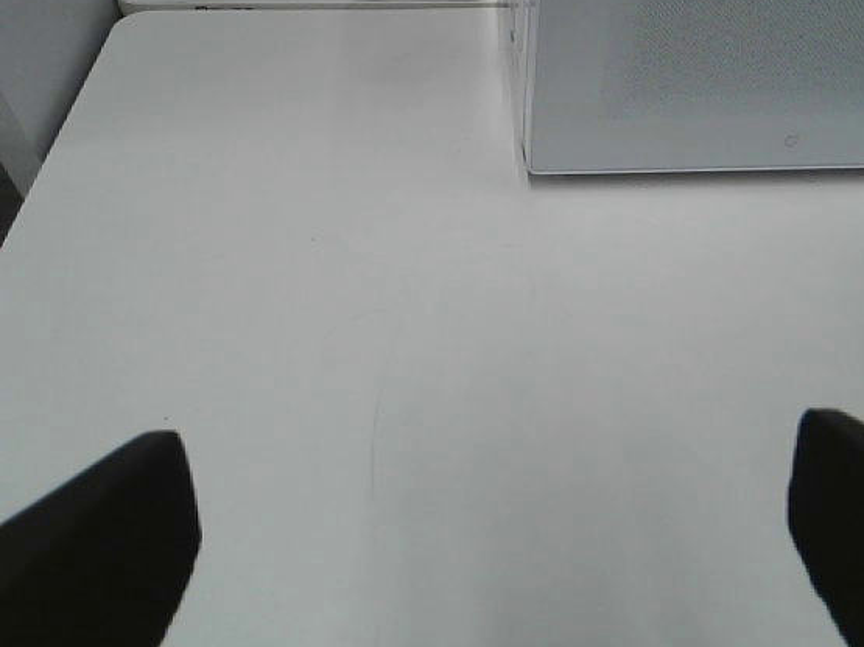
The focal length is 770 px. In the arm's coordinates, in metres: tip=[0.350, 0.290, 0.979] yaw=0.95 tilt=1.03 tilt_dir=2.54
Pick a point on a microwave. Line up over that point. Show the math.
Microwave: at (748, 72)
Going straight down, the gripper lands: below the picture
Gap right in the picture ≈ 0.156 m
Gap up in the picture ≈ 0.363 m
Picture right, in the arm's axes = (cos(yaw), sin(yaw)) = (cos(0.95), sin(0.95)) = (0.582, 0.813)
Picture up, in the arm's axes = (-sin(yaw), cos(yaw)) = (-0.813, 0.582)
Move = gap right · picture right + gap up · picture up = 0.156 · (0.582, 0.813) + 0.363 · (-0.813, 0.582) = (-0.204, 0.338) m
Goal = tip + move = (0.350, 0.290) + (-0.204, 0.338) = (0.146, 0.628) m
Distance to move = √((-0.204)² + 0.338²) = 0.395 m
Lined up before moving (within 0.02 m)? 0.395 ≥ 0.02, so no
